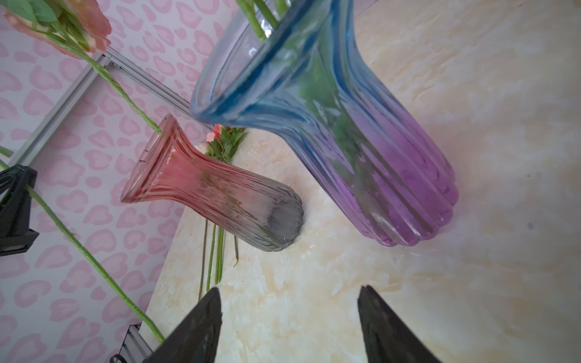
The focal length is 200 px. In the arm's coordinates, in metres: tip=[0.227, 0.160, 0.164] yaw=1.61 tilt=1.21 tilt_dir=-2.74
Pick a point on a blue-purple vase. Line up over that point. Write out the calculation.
Blue-purple vase: at (362, 141)
Going straight down, the gripper lands at: (401, 313)
Gap right in the image: about 0.047 m, ignoring height (the point only appears left of the landing spot because of the viewpoint)
Gap up in the image: about 0.072 m
Image right, in the arm's axes = (cos(yaw), sin(yaw)) = (cos(1.61), sin(1.61)) = (-0.039, 0.999)
Image up, in the arm's axes = (-sin(yaw), cos(yaw)) = (-0.999, -0.039)
Move = gap right * image right + gap up * image up = 0.047 * (-0.039, 0.999) + 0.072 * (-0.999, -0.039) = (-0.074, 0.044) m
Target = tip + move = (0.227, 0.160) + (-0.074, 0.044) = (0.153, 0.204) m
Distance to move = sqrt((-0.074)^2 + 0.044^2) = 0.086 m
Lined up before the move (within 0.02 m)? 0.086 >= 0.02, so no
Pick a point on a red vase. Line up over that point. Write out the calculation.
Red vase: at (207, 185)
Going straight down, the gripper lands at: (401, 313)
Gap right in the image: about -0.126 m
Gap up in the image: about 0.117 m
Image right, in the arm's axes = (cos(yaw), sin(yaw)) = (cos(1.61), sin(1.61)) = (-0.039, 0.999)
Image up, in the arm's axes = (-sin(yaw), cos(yaw)) = (-0.999, -0.039)
Move = gap right * image right + gap up * image up = -0.126 * (-0.039, 0.999) + 0.117 * (-0.999, -0.039) = (-0.112, -0.130) m
Target = tip + move = (0.227, 0.160) + (-0.112, -0.130) = (0.115, 0.030) m
Distance to move = sqrt((-0.112)^2 + (-0.130)^2) = 0.172 m
Lined up before the move (within 0.02 m)? 0.172 >= 0.02, so no
